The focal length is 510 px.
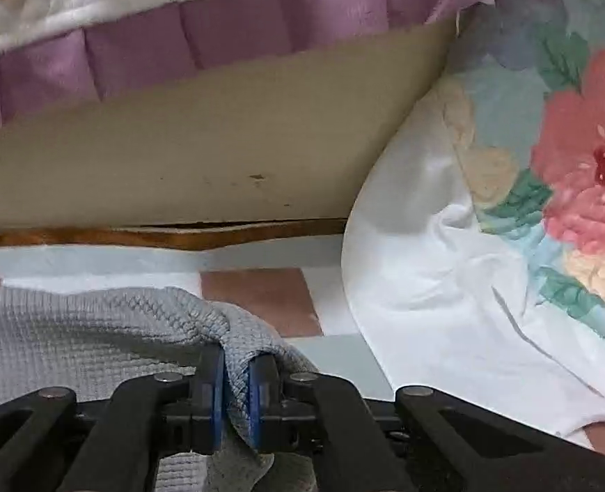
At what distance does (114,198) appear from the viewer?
35.7cm

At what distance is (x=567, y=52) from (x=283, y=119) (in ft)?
0.699

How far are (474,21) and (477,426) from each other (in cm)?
30.2

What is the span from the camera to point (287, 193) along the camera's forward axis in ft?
1.269

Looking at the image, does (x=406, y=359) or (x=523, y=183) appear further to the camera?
(x=523, y=183)

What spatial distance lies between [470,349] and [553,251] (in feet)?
0.404

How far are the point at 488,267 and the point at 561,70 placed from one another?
0.497 ft

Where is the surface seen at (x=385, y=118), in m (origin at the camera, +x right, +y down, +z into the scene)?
(0.062, -0.093, 0.367)

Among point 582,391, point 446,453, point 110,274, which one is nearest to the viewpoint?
point 446,453

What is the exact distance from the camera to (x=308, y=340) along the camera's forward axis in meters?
0.304

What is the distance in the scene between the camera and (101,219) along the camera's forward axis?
0.364 metres

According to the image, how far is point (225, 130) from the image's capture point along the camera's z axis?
1.127 feet

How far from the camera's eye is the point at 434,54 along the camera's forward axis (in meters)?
0.336

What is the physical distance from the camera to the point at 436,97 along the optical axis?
347mm

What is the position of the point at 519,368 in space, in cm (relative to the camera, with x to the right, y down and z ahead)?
(13.5, 7.4, 29.2)

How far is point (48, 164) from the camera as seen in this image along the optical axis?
0.326 meters

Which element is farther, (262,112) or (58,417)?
(262,112)
